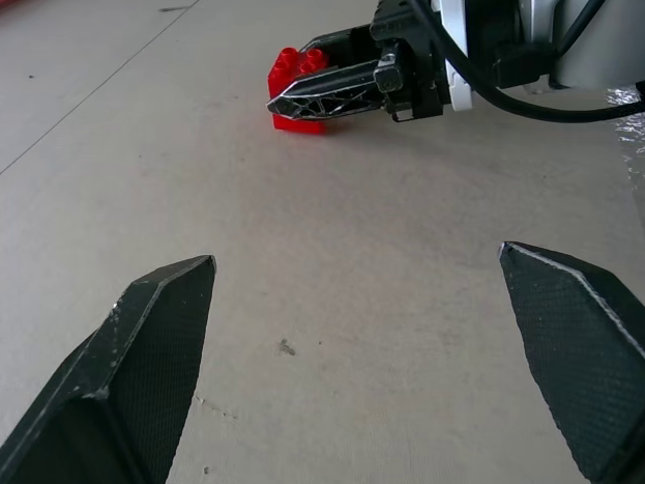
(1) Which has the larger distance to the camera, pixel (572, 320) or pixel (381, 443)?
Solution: Pixel (381, 443)
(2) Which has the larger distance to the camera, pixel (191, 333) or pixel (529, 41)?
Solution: Pixel (529, 41)
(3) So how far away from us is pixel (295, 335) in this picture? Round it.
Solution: About 18 cm
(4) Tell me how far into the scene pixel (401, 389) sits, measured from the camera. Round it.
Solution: About 16 cm
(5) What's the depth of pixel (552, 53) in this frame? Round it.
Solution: About 17 cm
